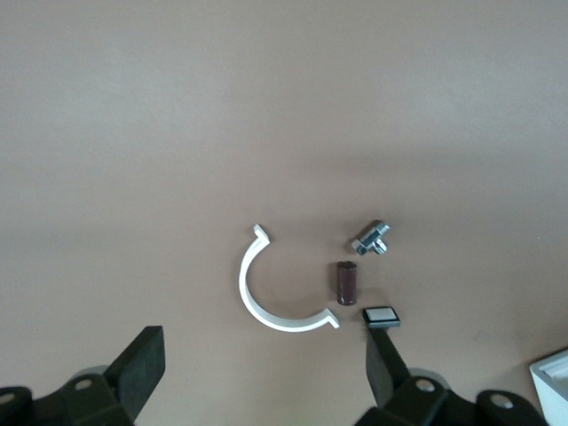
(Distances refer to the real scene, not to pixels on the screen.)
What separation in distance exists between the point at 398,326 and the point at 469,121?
31.7 centimetres

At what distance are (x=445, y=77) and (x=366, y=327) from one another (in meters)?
0.390

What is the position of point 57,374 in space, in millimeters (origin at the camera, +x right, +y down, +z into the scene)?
(-369, 255, 549)

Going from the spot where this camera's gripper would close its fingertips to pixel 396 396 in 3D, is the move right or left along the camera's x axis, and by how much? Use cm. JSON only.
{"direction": "right", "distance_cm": 4.4}

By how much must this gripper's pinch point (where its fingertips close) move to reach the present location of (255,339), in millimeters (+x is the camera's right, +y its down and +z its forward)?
(-40, 134, 386)

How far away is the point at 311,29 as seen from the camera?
442 millimetres

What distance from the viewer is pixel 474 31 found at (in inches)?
17.78

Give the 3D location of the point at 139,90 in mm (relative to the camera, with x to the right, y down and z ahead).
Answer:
(-193, -167, 449)

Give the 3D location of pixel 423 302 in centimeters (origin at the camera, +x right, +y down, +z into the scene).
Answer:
(21.9, 13.7, 54.9)

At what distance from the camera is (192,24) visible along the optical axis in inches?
17.05

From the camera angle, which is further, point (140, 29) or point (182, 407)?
point (182, 407)

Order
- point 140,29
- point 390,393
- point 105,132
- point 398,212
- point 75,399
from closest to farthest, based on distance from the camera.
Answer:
point 75,399
point 390,393
point 140,29
point 105,132
point 398,212

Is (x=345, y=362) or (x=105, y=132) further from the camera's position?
(x=345, y=362)

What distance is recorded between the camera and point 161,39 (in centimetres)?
43.5

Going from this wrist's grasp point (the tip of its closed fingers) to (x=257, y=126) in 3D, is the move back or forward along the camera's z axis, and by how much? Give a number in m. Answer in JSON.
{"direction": "forward", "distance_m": 0.304}

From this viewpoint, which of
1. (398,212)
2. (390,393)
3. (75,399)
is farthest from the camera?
(398,212)

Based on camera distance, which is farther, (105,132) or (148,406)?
(148,406)

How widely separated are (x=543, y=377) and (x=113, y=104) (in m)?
0.770

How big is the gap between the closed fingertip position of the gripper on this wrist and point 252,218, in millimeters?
344

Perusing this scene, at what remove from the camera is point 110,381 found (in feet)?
0.375

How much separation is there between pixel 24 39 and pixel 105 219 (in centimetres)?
24.4

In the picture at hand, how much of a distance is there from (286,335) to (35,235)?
1.311 ft

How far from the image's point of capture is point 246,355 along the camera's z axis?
0.556 m

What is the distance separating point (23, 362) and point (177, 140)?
434 millimetres

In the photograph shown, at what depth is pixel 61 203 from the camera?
0.481m

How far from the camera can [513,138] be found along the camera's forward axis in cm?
49.0

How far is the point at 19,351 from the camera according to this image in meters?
0.535
